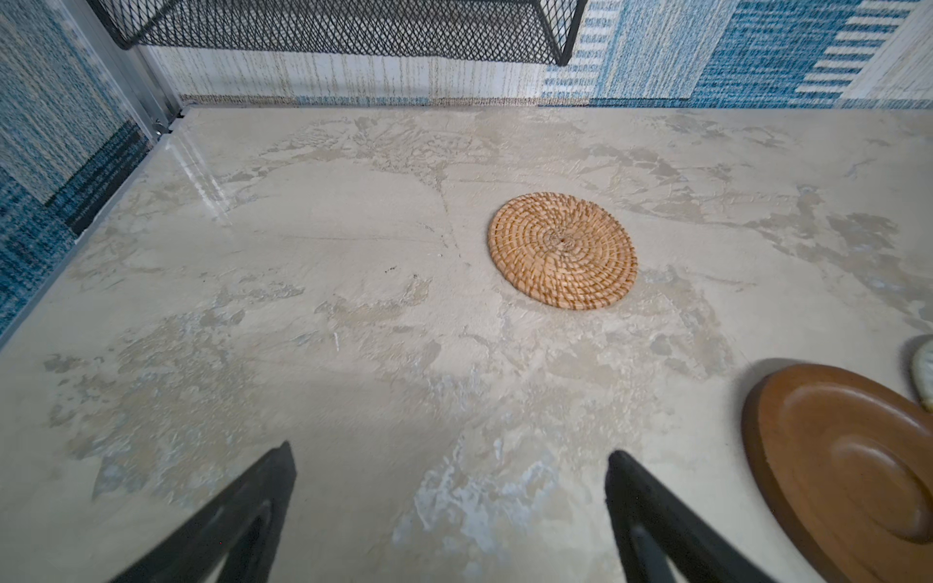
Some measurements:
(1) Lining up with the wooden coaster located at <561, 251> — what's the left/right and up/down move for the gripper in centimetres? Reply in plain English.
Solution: The horizontal and vertical correction to target the wooden coaster located at <561, 251> is 8 centimeters to the right and 0 centimeters up.
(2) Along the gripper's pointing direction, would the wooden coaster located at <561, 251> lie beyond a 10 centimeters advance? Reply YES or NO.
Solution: YES
